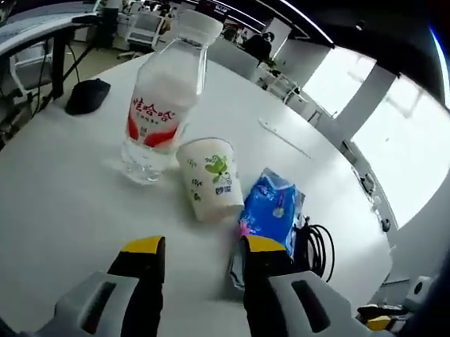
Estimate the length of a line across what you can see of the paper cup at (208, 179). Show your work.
True span ≈ 5.7 cm
Edge pixels: (185, 186), (236, 172)
Span in the image = √((236 − 185)² + (186 − 172)²) = 53 px
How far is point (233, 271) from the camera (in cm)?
14.4
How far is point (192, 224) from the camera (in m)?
0.179
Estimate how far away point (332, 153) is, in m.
0.857
